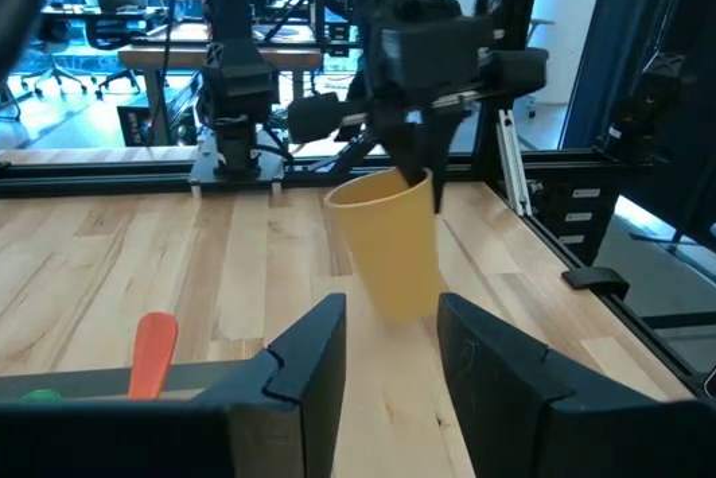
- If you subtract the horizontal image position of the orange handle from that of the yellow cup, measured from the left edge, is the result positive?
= yes
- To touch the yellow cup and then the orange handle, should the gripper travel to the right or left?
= left
